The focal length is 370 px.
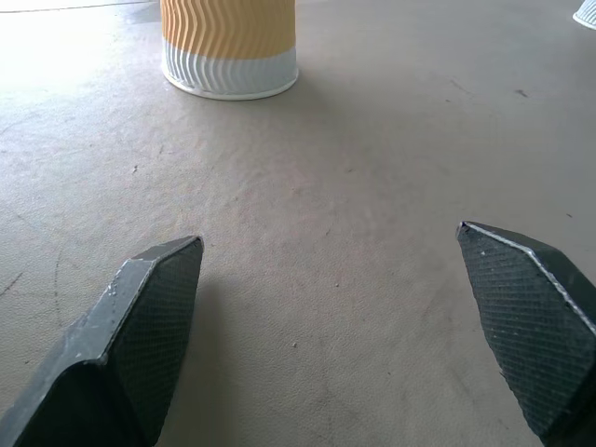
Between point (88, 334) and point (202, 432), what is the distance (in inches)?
1.45

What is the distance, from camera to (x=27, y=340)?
90 mm

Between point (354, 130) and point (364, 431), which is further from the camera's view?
point (354, 130)

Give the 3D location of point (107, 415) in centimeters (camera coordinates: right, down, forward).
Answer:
(-3.1, 3.1, 6.0)

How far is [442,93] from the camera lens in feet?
0.65

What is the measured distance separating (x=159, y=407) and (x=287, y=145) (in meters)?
0.11

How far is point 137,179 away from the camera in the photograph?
0.434 feet

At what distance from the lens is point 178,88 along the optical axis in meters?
0.18

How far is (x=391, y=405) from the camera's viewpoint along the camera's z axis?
0.289 feet

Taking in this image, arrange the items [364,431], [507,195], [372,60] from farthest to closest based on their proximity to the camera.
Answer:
[372,60] > [507,195] > [364,431]

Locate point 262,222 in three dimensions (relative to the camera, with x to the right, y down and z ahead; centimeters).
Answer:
(-1.2, -0.1, 12.4)

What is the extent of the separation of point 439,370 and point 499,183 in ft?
0.29

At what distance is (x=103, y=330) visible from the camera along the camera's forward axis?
61 millimetres

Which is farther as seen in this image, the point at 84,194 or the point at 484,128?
the point at 484,128

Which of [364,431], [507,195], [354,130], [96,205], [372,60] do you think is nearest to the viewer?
[364,431]

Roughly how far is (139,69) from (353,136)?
12.0cm

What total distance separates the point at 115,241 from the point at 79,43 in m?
0.16

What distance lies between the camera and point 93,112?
0.16m

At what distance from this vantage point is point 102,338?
2.35 inches

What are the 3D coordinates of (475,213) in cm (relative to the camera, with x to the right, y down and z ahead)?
(6.5, -0.5, 13.4)

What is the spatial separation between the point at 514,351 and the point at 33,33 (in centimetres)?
27.5

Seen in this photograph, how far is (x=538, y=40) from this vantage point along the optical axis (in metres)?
0.27

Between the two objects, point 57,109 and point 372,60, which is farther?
point 372,60
